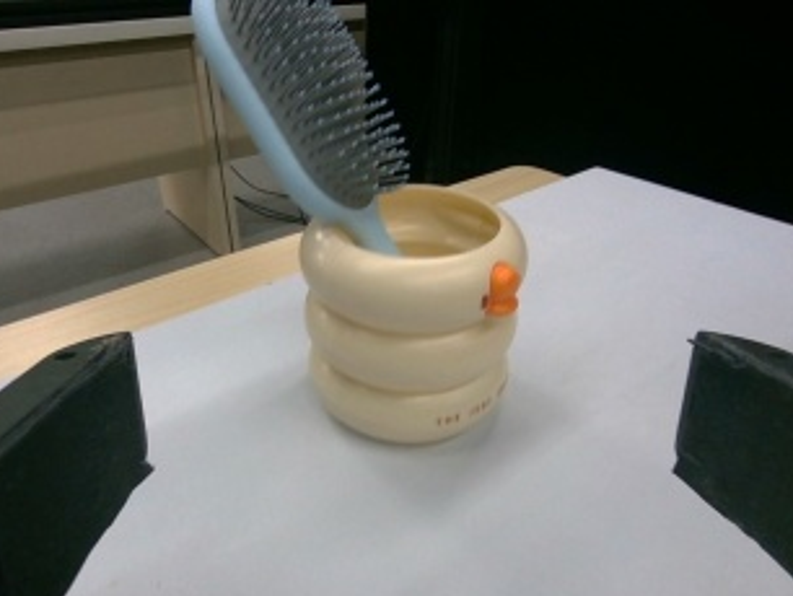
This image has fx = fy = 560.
If a scanner read this picture from top to bottom, which of the hairbrush or the ringed cup would get scanned first?
Answer:
the hairbrush
Scanning this photo from top to bottom, which of the ringed cup or the hairbrush do you reach last?
Answer:
the ringed cup
